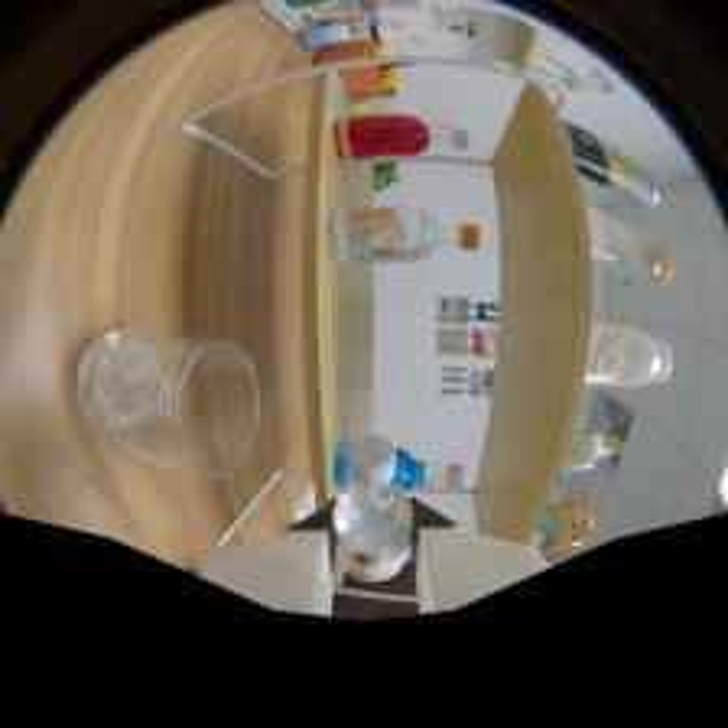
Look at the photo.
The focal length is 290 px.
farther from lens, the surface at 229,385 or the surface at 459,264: The surface at 459,264.
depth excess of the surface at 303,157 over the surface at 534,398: 22.9 centimetres.
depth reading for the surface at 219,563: 6.3 centimetres.
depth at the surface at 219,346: 11.4 centimetres.
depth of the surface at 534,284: 20.4 centimetres.
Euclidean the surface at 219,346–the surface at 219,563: 8.9 centimetres.
